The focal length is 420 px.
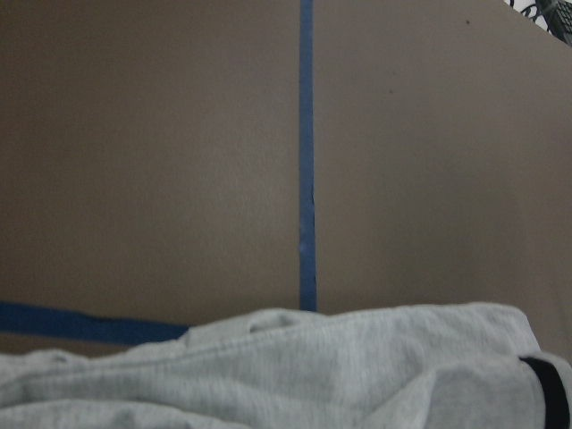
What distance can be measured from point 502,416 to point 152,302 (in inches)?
7.43

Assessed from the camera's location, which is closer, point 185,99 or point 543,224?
point 185,99

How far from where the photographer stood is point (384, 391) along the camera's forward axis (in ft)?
0.692

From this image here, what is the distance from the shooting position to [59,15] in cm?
20.0

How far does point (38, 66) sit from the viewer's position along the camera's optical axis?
18.6 centimetres

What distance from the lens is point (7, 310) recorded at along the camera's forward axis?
0.150 m

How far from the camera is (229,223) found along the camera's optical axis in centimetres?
20.4

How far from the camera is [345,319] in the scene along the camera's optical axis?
21.6cm

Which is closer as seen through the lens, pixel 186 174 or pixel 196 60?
pixel 186 174

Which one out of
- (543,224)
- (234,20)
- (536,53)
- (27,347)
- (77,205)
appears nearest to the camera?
(27,347)

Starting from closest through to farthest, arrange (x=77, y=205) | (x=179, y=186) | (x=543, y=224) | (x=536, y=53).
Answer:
1. (x=77, y=205)
2. (x=179, y=186)
3. (x=543, y=224)
4. (x=536, y=53)

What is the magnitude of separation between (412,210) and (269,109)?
0.377 feet

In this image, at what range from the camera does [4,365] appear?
0.469 feet

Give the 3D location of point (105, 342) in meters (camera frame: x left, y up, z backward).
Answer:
(0.070, -0.049, -0.161)

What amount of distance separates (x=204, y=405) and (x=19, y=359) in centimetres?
7.0

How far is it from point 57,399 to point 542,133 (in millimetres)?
450

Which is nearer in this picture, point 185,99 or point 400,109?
point 185,99

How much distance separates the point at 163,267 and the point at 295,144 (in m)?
0.109

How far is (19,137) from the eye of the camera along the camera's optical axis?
0.172 metres

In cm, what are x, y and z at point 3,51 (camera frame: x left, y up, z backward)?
(12.4, 7.2, -18.0)

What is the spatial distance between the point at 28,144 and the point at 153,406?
0.118 m

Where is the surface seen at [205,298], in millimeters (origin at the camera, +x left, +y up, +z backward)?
(36, -36, -186)

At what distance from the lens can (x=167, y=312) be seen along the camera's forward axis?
17.7 centimetres
